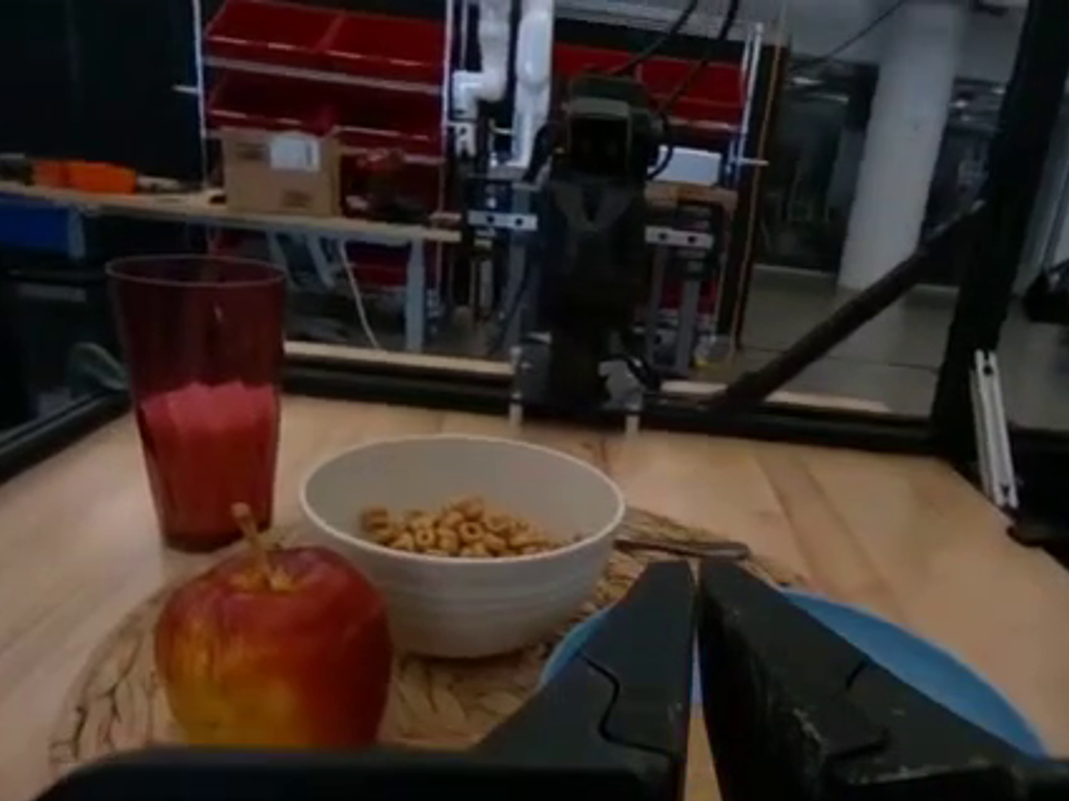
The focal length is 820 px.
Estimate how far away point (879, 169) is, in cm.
528.6
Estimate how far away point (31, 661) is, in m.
0.360
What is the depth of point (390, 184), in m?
2.772
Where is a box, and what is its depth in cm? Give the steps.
Pixel: (279, 164)
Opposite edges: (224, 172), (337, 172)
Span in the image = 337 - 224 = 113 px
Actual span ≈ 34.2 cm
Distance from the camera = focal length · actual span / span in the image = 820 · 34.2 / 113 = 248.2 cm
